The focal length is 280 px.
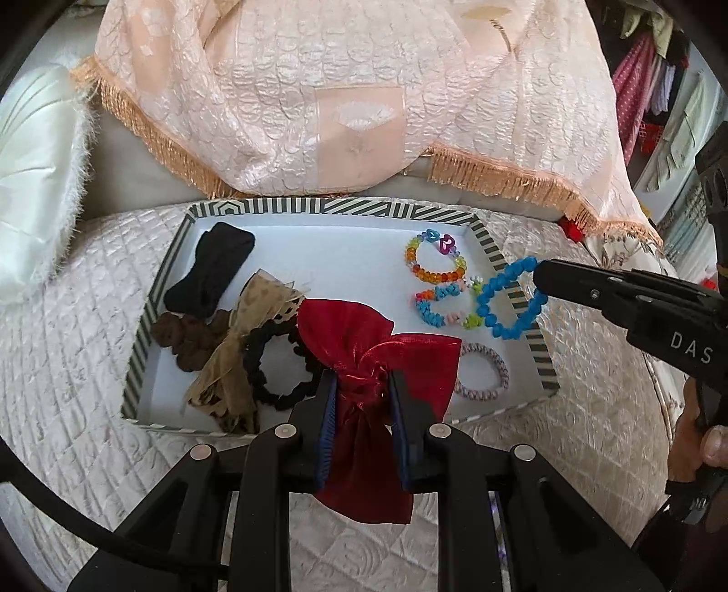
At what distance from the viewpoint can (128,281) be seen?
0.737 feet

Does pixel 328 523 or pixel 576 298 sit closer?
pixel 576 298

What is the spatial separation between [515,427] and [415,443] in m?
0.179

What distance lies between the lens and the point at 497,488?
0.197ft

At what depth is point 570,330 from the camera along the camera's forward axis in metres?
0.274

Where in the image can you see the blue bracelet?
(509, 296)

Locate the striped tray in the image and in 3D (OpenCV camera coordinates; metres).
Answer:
[488,243], at (0.140, -0.071, 0.289)

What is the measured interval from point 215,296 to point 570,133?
0.518 m

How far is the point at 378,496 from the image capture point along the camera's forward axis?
0.093 m

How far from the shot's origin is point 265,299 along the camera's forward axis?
0.197 metres

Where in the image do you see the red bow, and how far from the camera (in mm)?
(386, 346), 123 mm

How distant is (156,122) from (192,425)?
0.362 meters

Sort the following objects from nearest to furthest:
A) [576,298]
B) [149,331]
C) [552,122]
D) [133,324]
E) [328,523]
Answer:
[576,298], [328,523], [149,331], [133,324], [552,122]

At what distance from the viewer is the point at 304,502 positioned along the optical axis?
148mm

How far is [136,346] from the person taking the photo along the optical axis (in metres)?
0.153

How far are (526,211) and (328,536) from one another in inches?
21.13

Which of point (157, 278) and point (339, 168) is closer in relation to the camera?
point (157, 278)

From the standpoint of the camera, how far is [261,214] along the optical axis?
0.276 metres

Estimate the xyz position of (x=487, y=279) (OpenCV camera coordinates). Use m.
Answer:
(0.136, -0.029, 0.287)

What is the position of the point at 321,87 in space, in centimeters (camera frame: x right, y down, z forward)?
(-4.9, -24.8, 24.4)
